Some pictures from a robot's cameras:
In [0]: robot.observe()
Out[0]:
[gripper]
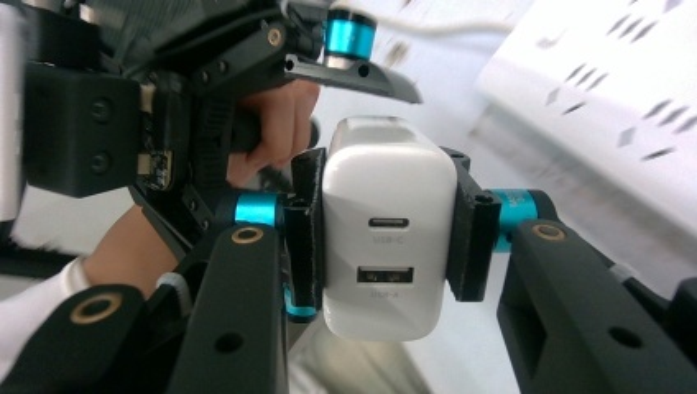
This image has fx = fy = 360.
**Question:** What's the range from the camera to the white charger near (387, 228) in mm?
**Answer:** 89mm

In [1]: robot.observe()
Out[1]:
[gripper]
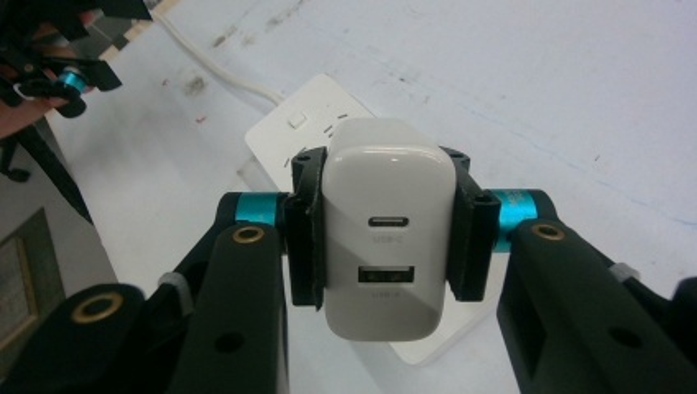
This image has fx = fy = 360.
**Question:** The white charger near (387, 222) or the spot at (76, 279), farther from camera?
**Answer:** The spot at (76, 279)

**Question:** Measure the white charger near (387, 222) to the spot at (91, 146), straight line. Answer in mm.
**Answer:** 449mm

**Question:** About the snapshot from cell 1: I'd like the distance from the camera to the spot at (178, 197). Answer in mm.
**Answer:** 327mm

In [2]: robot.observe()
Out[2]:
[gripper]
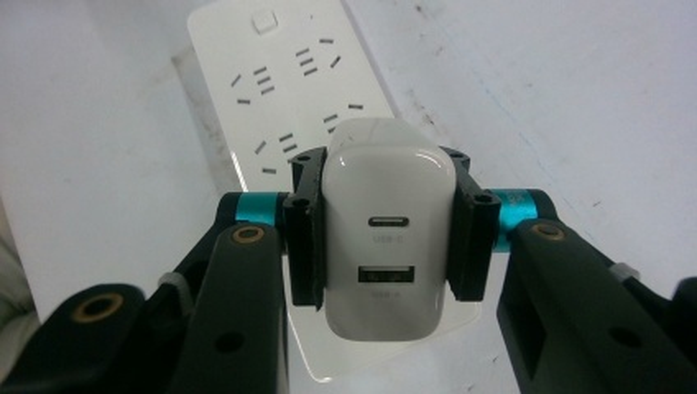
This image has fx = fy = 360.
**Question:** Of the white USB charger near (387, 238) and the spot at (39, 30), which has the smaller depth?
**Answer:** The white USB charger near (387, 238)

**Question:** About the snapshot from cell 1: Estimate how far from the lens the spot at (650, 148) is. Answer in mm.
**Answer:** 214mm

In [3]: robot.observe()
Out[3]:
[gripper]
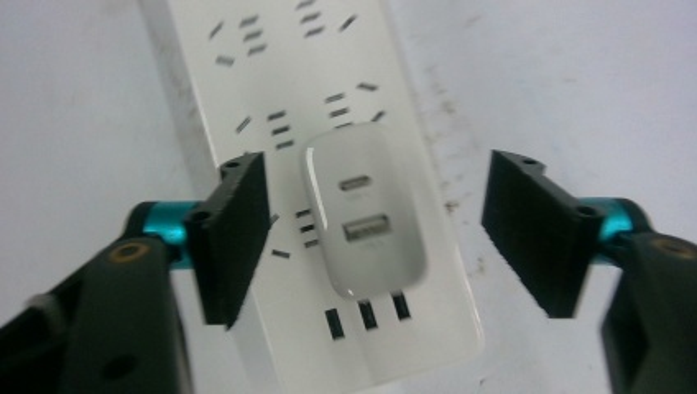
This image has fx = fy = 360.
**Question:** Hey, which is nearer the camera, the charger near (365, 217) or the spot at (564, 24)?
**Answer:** The charger near (365, 217)

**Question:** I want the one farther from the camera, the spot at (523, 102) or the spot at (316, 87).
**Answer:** The spot at (523, 102)

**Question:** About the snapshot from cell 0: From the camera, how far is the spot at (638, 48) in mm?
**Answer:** 153mm

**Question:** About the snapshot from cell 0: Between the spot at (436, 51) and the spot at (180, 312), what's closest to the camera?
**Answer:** The spot at (180, 312)

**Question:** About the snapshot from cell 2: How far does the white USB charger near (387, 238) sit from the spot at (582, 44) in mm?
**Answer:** 201mm

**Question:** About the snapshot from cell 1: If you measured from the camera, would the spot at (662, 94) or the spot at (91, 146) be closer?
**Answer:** The spot at (662, 94)

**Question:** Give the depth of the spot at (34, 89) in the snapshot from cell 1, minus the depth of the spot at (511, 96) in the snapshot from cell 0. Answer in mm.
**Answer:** 43mm

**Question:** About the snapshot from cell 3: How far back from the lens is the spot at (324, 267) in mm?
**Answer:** 144mm

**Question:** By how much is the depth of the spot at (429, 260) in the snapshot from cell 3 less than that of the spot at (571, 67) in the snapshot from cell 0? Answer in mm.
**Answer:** 32mm

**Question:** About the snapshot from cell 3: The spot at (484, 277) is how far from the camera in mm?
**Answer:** 172mm

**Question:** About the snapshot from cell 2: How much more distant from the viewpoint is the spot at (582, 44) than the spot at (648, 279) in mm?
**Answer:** 27mm

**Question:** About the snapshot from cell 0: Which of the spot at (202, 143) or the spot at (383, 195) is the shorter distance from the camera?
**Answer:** The spot at (383, 195)

